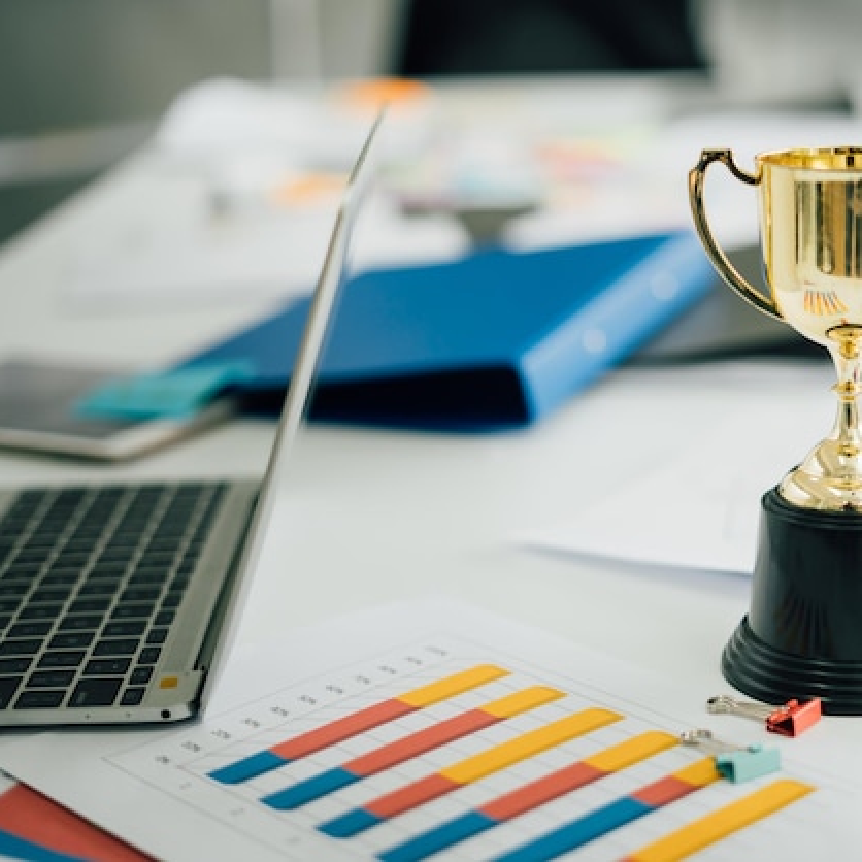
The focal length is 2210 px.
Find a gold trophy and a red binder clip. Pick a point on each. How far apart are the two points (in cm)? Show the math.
Gold trophy: pixel (850, 485), depth ≈ 74.9 cm
Red binder clip: pixel (774, 716), depth ≈ 73.1 cm
Offset across the image ≈ 8.1 cm
Depth offset = 74.9 - 73.1 = 1.8 cm
Straight-line distance = √(offset across the image² + depth offset²) = √(8.1² + 1.8²) = 8.3 cm
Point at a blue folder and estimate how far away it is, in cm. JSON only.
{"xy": [477, 333], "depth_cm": 106.1}
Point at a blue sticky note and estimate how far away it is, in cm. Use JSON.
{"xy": [163, 392], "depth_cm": 106.2}
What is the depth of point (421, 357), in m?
1.04
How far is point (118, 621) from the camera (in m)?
0.80
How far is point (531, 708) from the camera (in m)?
0.75
